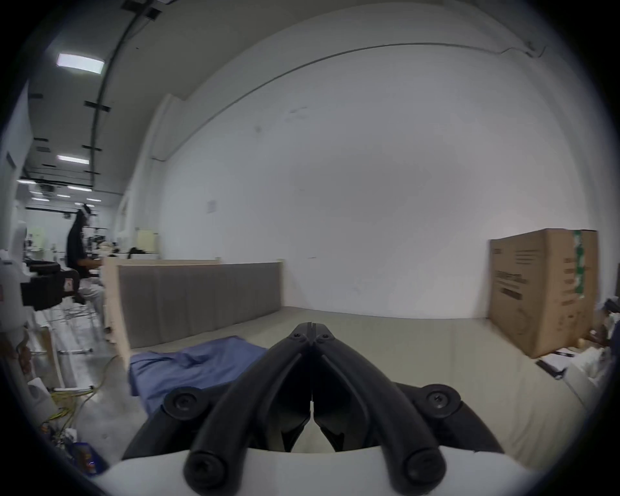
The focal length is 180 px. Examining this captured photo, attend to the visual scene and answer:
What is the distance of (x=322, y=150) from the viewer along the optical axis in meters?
1.376

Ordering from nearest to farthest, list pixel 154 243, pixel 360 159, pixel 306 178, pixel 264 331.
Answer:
pixel 264 331 → pixel 360 159 → pixel 306 178 → pixel 154 243

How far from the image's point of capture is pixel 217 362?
1.729 ft

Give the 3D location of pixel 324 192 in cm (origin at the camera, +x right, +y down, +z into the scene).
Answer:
(11.5, -42.7, 135.6)

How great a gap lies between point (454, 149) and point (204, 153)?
3.077m

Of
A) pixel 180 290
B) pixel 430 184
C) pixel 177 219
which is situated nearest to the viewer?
pixel 180 290

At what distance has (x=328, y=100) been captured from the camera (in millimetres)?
1363

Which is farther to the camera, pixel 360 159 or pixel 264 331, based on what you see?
pixel 360 159

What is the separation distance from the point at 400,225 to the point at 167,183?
4.325 meters

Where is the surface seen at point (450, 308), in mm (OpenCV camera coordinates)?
(898, 386, 905)

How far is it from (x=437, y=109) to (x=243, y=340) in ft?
6.534

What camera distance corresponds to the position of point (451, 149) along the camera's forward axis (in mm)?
908

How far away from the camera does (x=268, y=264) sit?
1.288 metres

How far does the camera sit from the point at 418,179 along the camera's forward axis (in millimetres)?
1035

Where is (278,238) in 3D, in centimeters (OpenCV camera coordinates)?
(-26.0, -8.3, 153.3)

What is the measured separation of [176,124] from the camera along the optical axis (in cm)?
341.8

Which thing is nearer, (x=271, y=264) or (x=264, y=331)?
(x=264, y=331)

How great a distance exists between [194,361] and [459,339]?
3.688 ft

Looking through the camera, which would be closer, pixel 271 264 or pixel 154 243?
pixel 271 264

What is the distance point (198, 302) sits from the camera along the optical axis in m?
0.779

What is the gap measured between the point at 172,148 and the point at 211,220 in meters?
3.242

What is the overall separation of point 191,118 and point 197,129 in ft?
2.872

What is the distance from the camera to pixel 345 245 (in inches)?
49.89
